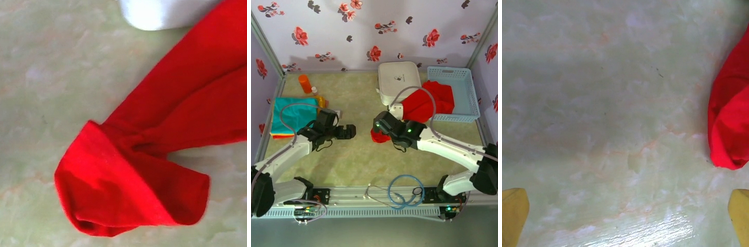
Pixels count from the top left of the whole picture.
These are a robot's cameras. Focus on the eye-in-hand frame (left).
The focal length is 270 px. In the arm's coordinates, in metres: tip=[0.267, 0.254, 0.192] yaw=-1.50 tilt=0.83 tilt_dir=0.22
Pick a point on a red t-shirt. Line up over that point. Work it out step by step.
Red t-shirt: pixel (220, 96)
Spot straight below the gripper: (152, 218)
Gap right in the image ≈ 0.072 m
Gap up in the image ≈ 0.106 m
Image right, in the arm's axes = (cos(yaw), sin(yaw)) = (cos(-1.50), sin(-1.50)) = (0.071, -0.997)
Image up, in the arm's axes = (-sin(yaw), cos(yaw)) = (0.997, 0.071)
Move = gap right × image right + gap up × image up = 0.072 × (0.071, -0.997) + 0.106 × (0.997, 0.071) = (0.111, -0.064) m
Target = tip + move = (0.267, 0.254) + (0.111, -0.064) = (0.378, 0.190) m
Distance to move = √(0.111² + (-0.064)²) = 0.128 m
Lined up already (within 0.02 m)? 0.128 ≥ 0.02, so no
